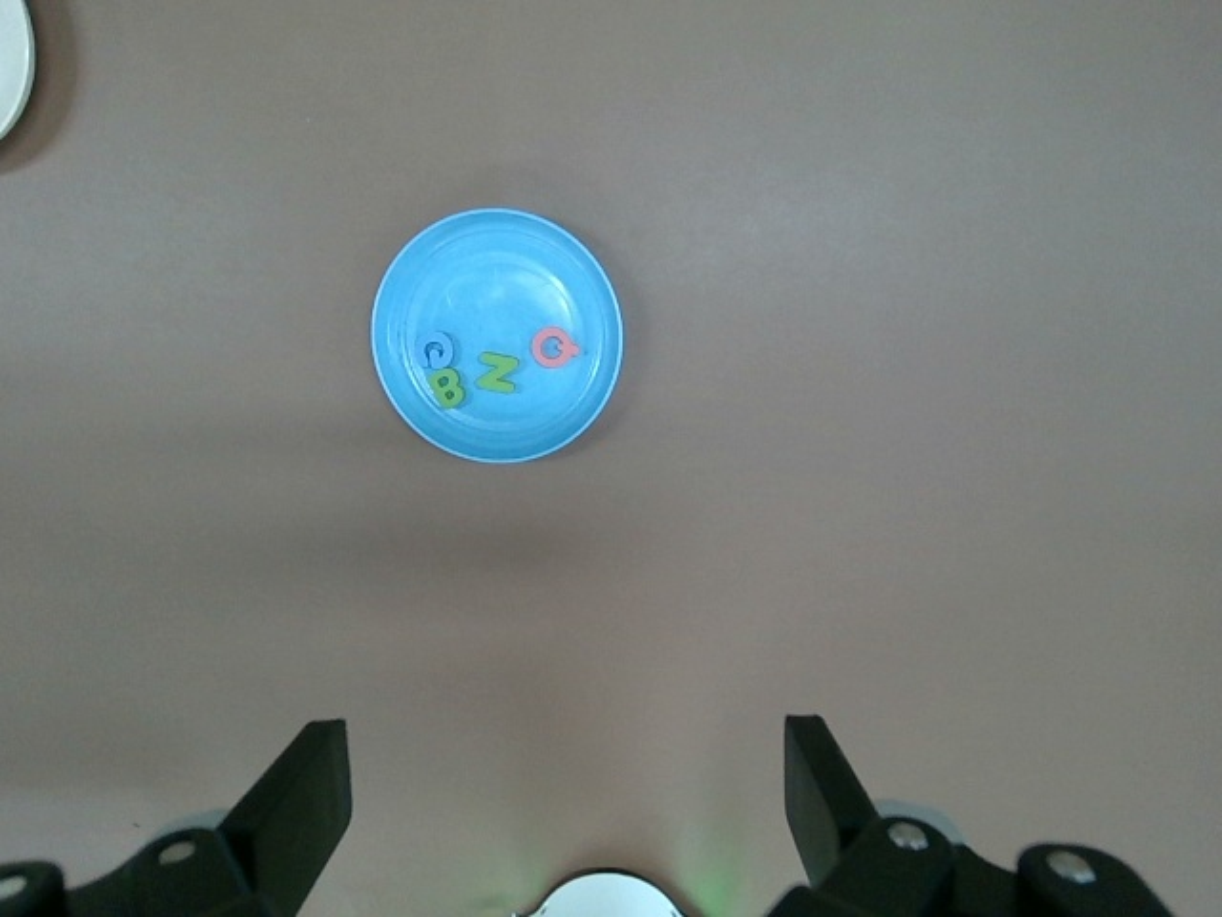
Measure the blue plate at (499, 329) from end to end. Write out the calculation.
Real span ~ 19.5 cm
Opposite edges: (497, 211), (497, 461)
Apparent span = 461 - 211 = 250 px
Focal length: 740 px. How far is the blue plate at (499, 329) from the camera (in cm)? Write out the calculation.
Distance from the camera = focal length * real span / apparent span = 740 * 19.5 / 250 = 57.7 cm
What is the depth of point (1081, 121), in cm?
55.8
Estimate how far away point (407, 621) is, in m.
0.66
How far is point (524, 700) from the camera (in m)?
0.67
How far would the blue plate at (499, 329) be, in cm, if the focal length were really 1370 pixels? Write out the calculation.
Distance from the camera = focal length * real span / apparent span = 1370 * 19.5 / 250 = 106.9 cm
